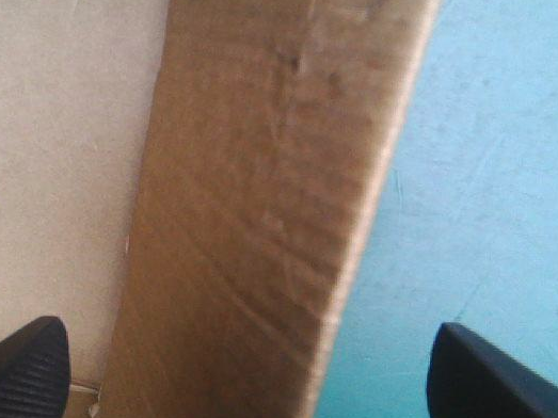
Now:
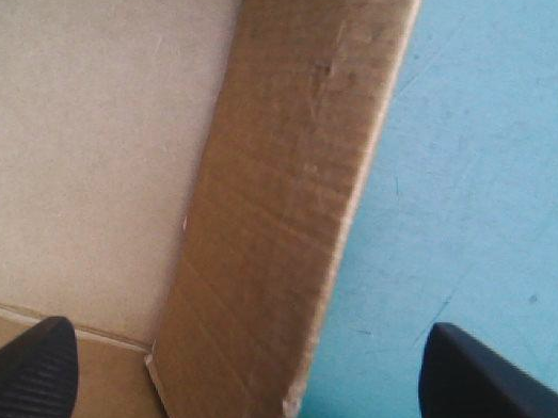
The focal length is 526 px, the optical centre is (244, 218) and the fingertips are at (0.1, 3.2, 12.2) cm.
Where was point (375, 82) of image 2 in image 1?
[374, 95]
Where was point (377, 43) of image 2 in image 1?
[377, 23]
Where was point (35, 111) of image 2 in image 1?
out of view
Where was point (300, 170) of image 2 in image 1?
[258, 219]
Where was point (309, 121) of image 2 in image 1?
[270, 144]
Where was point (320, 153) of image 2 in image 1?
[287, 199]
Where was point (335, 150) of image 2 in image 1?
[310, 201]
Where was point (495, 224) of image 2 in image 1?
[520, 223]
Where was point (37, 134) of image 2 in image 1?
out of view
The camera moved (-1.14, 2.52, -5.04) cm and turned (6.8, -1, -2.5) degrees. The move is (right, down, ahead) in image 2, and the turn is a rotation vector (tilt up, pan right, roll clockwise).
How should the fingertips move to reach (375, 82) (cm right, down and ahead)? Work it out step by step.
In image 1: (374, 95)
Lens distortion: small
With the camera's turn undone = (374, 95) rotated by (-6.8, 1, 2.5) degrees = (385, 165)
Parallax in y = 165 - 82 = 83 px
Pixels from centre = 165 - 218 = -53 px
Depth = (focal length × move down - pixels from centre × move ahead) / parallax = (526 × 2.52 - (-53) × (-5.04)) / 83 = (1325.52 - 267.12) / 83 = 1058.4 / 83 = 12.8 cm
Right of the camera = (x - centre x) × depth / focal length = (375 - 244) × 12.8 / 526 = 3.2 cm
Down from the camera = (y - centre y) × depth / focal length = (82 - 218) × 12.8 / 526 = -3.3 cm
Offset = (right, down, depth) - fingertips = (3.2, -3.3, 12.8) - (0.1, 3.2, 12.2) = (3.1, -6.5, 0.6) cm
Would the fingertips close on that exact spot? no
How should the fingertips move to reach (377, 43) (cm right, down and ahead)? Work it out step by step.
In image 1: (377, 23)
Lens distortion: small
With the camera's turn undone = (377, 23) rotated by (-6.8, 1, 2.5) degrees = (389, 96)
Parallax in y = 96 - 43 = 53 px
Pixels from centre = 96 - 218 = -122 px
Depth = (focal length × move down - pixels from centre × move ahead) / parallax = (526 × 2.52 - (-122) × (-5.04)) / 53 = (1325.52 - 614.88) / 53 = 710.64 / 53 = 13.4 cm
Right of the camera = (x - centre x) × depth / focal length = (377 - 244) × 13.4 / 526 = 3.4 cm
Down from the camera = (y - centre y) × depth / focal length = (43 - 218) × 13.4 / 526 = -4.5 cm
Offset = (right, down, depth) - fingertips = (3.4, -4.5, 13.4) - (0.1, 3.2, 12.2) = (3.3, -7.7, 1.2) cm
Would the fingertips close on that exact spot? no
